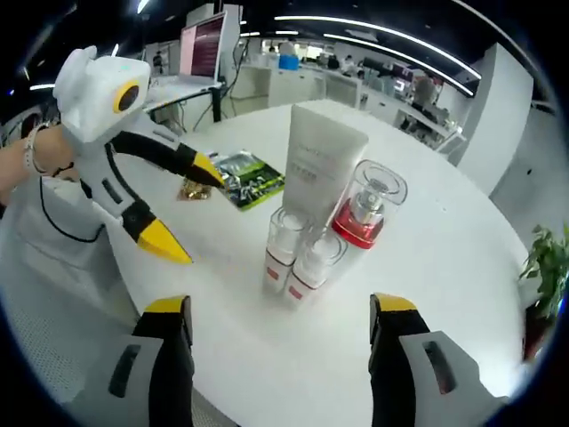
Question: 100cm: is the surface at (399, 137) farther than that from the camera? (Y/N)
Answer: N

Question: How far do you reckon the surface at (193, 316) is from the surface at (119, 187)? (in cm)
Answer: 16.0cm

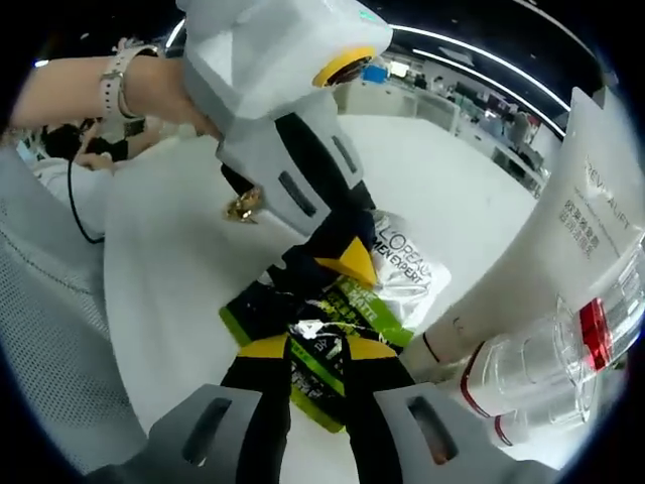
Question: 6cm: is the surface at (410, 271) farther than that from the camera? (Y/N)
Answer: Y

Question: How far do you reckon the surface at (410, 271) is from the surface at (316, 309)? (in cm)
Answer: 7.5cm

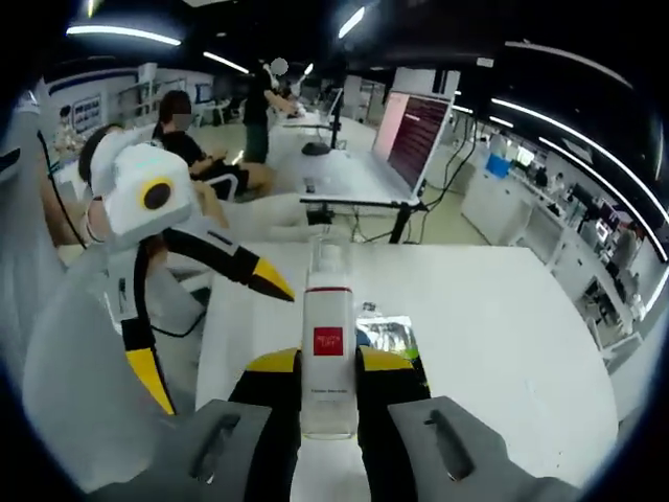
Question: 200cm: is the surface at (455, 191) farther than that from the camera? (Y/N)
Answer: Y

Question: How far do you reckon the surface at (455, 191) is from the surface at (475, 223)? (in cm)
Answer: 98.2cm

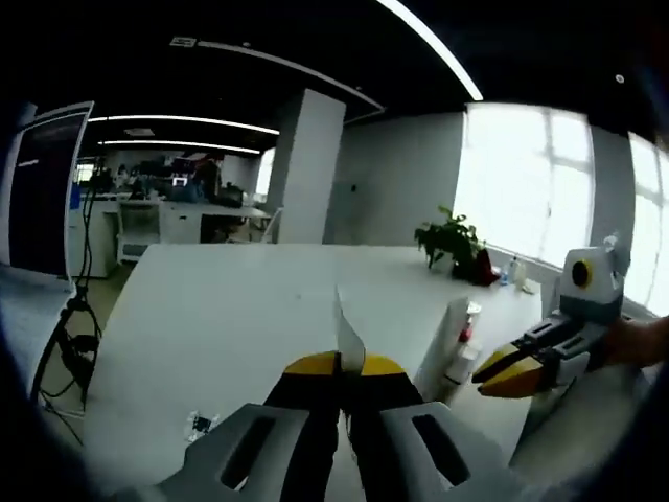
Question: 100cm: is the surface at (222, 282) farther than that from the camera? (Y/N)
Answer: N

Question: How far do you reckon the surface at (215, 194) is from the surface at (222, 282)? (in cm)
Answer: 323.7cm

